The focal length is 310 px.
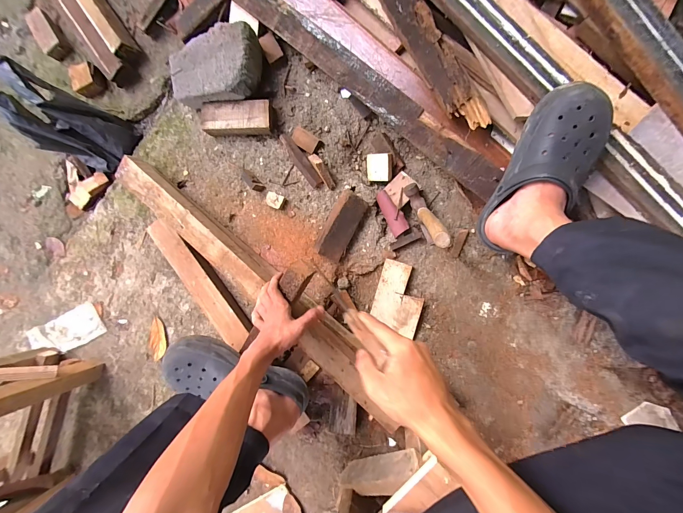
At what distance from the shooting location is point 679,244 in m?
0.362

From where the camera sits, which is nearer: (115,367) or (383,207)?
(383,207)

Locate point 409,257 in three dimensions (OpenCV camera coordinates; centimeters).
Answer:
(14.7, 0.1, 66.7)

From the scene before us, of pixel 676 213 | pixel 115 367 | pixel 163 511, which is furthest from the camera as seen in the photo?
pixel 115 367

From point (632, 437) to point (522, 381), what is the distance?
35.9cm

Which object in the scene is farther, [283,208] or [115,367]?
[115,367]

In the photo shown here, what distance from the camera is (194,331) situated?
0.755m

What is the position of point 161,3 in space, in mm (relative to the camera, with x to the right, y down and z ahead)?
(-438, -614, 758)

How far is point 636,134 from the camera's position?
531mm

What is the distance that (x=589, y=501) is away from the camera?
301 millimetres

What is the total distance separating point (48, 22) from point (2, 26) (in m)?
0.210

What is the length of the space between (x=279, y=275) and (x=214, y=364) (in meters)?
0.195

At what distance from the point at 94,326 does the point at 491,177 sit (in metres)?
0.999

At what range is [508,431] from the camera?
64.3cm

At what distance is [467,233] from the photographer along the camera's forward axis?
651mm

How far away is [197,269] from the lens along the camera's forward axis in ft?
2.314

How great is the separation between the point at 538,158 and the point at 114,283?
96.2 centimetres

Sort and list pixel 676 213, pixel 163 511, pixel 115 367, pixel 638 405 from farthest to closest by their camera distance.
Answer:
pixel 115 367 > pixel 638 405 > pixel 676 213 > pixel 163 511

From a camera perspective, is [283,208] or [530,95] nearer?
[530,95]

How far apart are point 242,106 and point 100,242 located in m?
0.513

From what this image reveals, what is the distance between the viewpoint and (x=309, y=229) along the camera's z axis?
706 mm

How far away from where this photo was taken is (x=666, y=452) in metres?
0.275

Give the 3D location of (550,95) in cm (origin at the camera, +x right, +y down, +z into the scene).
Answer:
(31.6, -24.3, 47.1)
